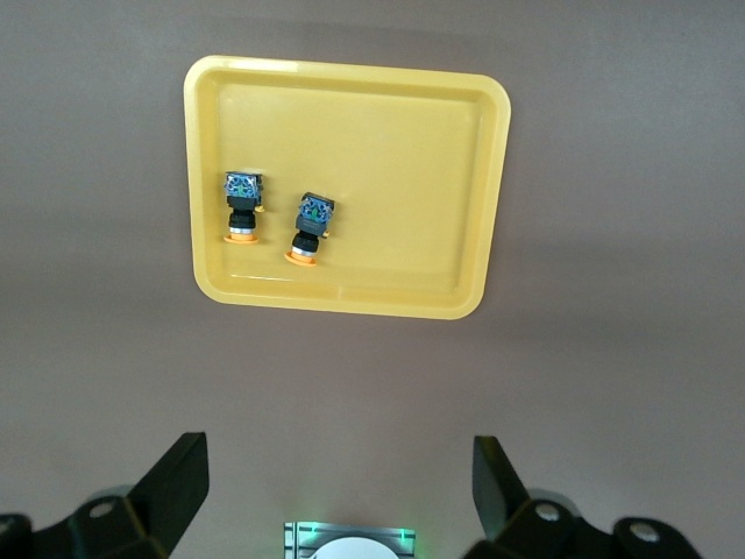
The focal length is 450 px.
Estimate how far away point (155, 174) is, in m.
0.507
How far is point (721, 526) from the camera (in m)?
0.652
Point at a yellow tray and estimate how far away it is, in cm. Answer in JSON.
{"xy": [404, 146], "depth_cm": 49.4}
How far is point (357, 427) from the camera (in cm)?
60.9
